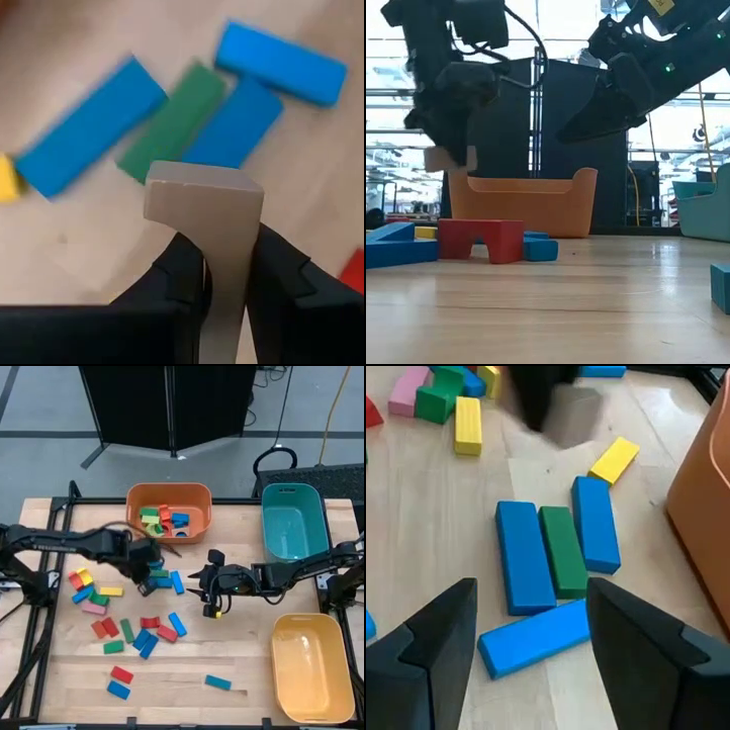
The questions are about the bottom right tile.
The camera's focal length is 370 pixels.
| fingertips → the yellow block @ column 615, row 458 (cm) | 26.9 |
